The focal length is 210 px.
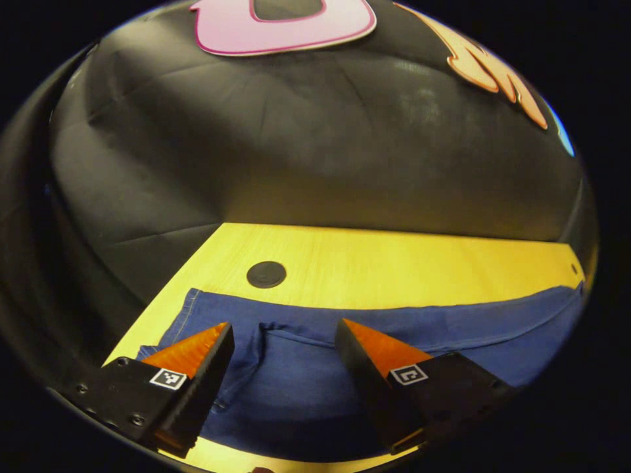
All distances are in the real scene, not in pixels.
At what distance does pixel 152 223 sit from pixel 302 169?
0.362m

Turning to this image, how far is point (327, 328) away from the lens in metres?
0.202

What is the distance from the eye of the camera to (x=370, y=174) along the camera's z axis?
11.96 inches

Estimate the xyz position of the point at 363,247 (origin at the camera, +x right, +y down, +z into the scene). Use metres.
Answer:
(0.079, 0.021, 0.337)

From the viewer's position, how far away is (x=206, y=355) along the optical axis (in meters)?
0.087

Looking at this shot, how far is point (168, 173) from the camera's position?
12.38 inches

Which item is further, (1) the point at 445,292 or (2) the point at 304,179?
(2) the point at 304,179

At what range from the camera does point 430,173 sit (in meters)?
0.284

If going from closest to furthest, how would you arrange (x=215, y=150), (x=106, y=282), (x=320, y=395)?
(x=320, y=395) < (x=215, y=150) < (x=106, y=282)

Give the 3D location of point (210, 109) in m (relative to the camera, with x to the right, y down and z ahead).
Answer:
(-0.154, -0.231, 0.243)

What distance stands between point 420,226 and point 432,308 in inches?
7.40

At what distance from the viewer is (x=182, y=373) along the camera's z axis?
0.209 ft

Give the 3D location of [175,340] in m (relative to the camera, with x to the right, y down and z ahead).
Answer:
(-0.150, 0.133, 0.168)

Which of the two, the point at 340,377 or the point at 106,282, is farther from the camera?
the point at 106,282

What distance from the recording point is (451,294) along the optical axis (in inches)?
9.79

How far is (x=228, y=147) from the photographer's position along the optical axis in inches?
11.49

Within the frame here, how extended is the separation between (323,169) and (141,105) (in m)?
0.375

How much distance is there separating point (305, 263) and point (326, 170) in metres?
0.163

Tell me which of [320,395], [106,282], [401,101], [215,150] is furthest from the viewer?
[106,282]

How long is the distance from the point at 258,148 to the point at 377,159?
18.2cm

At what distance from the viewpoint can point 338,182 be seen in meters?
0.321

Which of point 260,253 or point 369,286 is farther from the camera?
point 260,253

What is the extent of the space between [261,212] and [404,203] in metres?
0.255
